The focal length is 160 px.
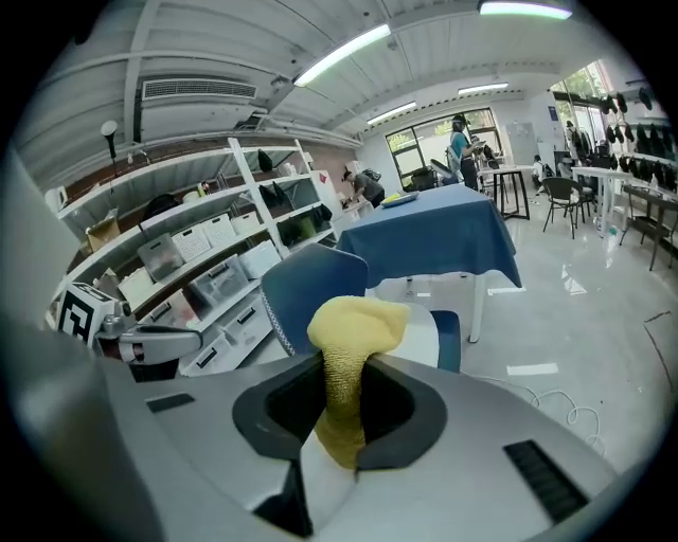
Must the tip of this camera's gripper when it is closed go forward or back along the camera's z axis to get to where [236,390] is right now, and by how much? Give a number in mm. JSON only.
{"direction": "back", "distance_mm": 59}

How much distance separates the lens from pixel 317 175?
217.3cm

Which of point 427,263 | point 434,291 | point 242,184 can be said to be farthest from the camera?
point 242,184

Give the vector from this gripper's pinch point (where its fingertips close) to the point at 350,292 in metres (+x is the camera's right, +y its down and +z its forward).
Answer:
(0.040, 0.026, 0.523)

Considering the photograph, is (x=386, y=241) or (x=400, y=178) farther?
(x=400, y=178)

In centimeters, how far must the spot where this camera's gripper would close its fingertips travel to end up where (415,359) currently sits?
43.8

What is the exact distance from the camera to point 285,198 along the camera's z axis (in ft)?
5.269

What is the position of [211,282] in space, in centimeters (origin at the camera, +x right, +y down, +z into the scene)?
(-101.2, 7.2, 103.8)

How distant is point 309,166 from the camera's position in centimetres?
206.2

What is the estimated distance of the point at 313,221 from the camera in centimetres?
208.3

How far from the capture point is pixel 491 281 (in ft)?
3.386

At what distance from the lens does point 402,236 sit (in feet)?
2.017

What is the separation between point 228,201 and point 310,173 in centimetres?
121.2

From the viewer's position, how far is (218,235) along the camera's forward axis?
1106 mm

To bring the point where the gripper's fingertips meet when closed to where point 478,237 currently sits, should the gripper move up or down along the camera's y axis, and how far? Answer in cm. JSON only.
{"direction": "up", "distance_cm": 18.0}

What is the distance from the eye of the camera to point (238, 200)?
155.6cm

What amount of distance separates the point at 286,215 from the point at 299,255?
1368 mm

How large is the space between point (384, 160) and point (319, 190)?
11.726 feet

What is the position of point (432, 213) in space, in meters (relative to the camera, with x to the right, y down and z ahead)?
(0.322, -0.211, 0.502)

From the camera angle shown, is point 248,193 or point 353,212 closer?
point 248,193

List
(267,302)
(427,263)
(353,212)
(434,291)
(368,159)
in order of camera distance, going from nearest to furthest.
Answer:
(267,302), (427,263), (434,291), (353,212), (368,159)

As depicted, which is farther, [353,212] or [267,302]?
[353,212]

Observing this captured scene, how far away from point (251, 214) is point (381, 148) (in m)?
4.844

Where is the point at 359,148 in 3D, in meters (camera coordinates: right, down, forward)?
(0.589, -4.091, 4.466)

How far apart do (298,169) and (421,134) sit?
4.171 metres

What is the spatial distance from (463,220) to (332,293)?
0.536 m

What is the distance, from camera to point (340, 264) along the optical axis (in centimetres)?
62.2
